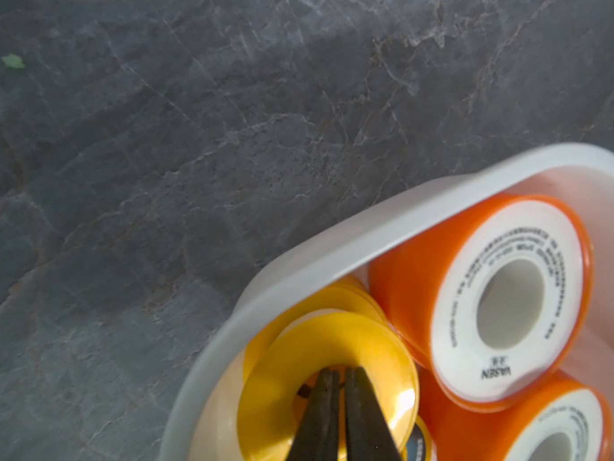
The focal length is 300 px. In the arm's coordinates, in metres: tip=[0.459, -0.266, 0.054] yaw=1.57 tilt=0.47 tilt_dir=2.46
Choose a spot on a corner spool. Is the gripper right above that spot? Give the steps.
Corner spool: pixel (276, 385)
Going straight down, the gripper lands at: (341, 380)
Offset right in the picture ≈ -0.020 m
Offset up in the picture ≈ 0.004 m
Picture right, in the arm's axes = (cos(yaw), sin(yaw)) = (cos(1.57), sin(1.57)) = (0.001, 1.000)
Picture up, in the arm's axes = (-sin(yaw), cos(yaw)) = (-1.000, 0.001)
Move = offset right × picture right + offset up × picture up = -0.020 × (0.001, 1.000) + 0.004 × (-1.000, 0.001) = (-0.004, -0.020) m
New position = tip + move = (0.459, -0.266) + (-0.004, -0.020) = (0.455, -0.286) m
Length of the move = √((-0.004)² + (-0.020)²) = 0.02040 m
Lined up (within 0.02 m)? 0.02040 ≥ 0.02, so no
